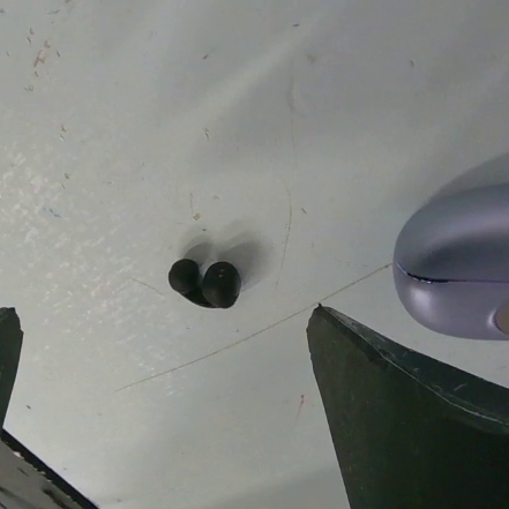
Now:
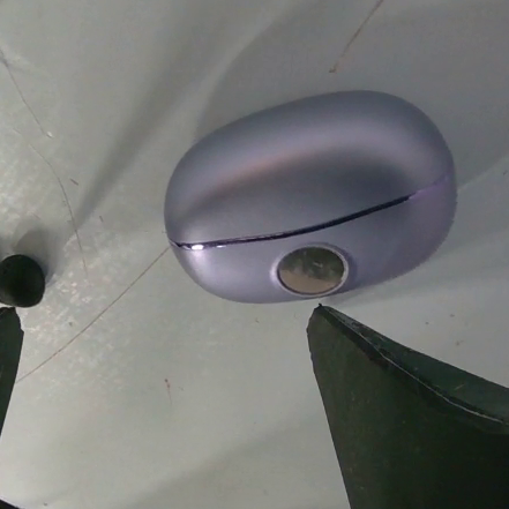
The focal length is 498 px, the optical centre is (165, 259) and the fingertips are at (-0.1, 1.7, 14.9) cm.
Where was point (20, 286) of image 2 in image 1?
[227, 290]
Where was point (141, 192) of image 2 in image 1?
[357, 230]
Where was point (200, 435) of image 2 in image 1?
[309, 454]
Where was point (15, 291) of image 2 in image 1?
[222, 293]
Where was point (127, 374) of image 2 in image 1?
[268, 384]
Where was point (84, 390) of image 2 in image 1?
[217, 394]
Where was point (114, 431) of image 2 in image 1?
[227, 437]
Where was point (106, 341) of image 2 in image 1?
[264, 350]
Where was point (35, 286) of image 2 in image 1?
[236, 292]
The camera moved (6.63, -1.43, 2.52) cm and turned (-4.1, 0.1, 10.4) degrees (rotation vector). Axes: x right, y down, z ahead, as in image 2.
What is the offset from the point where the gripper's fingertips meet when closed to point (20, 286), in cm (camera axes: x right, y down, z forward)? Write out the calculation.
Match in image 1: (227, 290)
Lens distortion: small
With the camera's turn undone = (227, 290) rotated by (4.1, -0.1, -10.4) degrees = (227, 243)
Shift in x = 227 - 20 = 207 px
Pixels from centre = 227 - 165 = 62 px
Depth = (focal length * move right - pixels from centre * move ahead) / shift = (498 * 6.63 - 62 * 2.52) / 207 = (3301.74 - 156.24) / 207 = 3145.5 / 207 = 15.2 cm
Right of the camera = (x - centre x) * depth / focal length = (20 - 165) * 15.2 / 498 = -4.4 cm
Down from the camera = (y - centre y) * depth / focal length = (286 - 259) * 15.2 / 498 = 0.8 cm
Offset = (right, down, depth) - fingertips = (-4.4, 0.8, 15.2) - (-0.1, 1.7, 14.9) = (-4.3, -0.9, 0.3) cm
Is that point where the fingertips would close? maybe
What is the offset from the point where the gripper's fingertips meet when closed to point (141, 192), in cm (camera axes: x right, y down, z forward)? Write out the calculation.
Match in image 1: (357, 230)
Lens distortion: small
With the camera's turn undone = (357, 230) rotated by (4.1, -0.1, -10.4) degrees = (346, 160)
Shift in x = 346 - 141 = 205 px
Pixels from centre = 346 - 165 = 181 px
Depth = (focal length * move right - pixels from centre * move ahead) / shift = (498 * 6.63 - 181 * 2.52) / 205 = (3301.74 - 456.12) / 205 = 2845.62 / 205 = 13.9 cm
Right of the camera = (x - centre x) * depth / focal length = (141 - 165) * 13.9 / 498 = -0.7 cm
Down from the camera = (y - centre y) * depth / focal length = (192 - 259) * 13.9 / 498 = -1.9 cm
Offset = (right, down, depth) - fingertips = (-0.7, -1.9, 13.9) - (-0.1, 1.7, 14.9) = (-0.6, -3.6, -1.0) cm
Is that point where the fingertips would close? no
